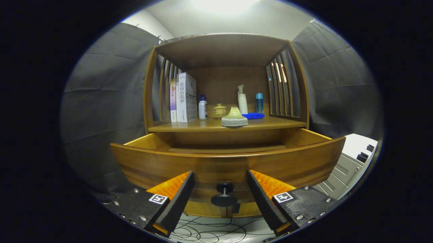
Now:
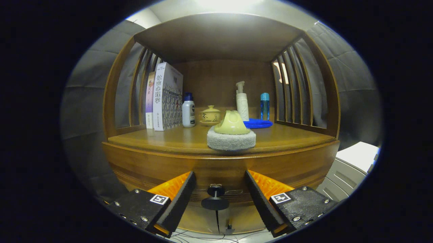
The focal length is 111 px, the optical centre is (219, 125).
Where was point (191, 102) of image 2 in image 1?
[205, 102]
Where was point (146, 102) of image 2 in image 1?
[170, 102]
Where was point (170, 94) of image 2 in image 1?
[189, 96]
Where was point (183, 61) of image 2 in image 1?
[194, 68]
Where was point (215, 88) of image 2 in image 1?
[221, 90]
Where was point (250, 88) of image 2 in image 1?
[248, 89]
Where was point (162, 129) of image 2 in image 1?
[186, 121]
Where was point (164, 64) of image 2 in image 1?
[184, 73]
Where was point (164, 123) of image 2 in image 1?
[187, 117]
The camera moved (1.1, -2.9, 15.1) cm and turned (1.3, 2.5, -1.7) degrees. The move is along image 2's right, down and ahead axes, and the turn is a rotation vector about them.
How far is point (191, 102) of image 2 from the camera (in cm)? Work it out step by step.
In image 1: (205, 102)
Lens distortion: too large to triangulate
Depth ≈ 37.3 cm
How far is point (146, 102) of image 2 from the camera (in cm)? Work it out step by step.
In image 1: (170, 102)
Lens distortion: too large to triangulate
Depth ≈ 32.6 cm
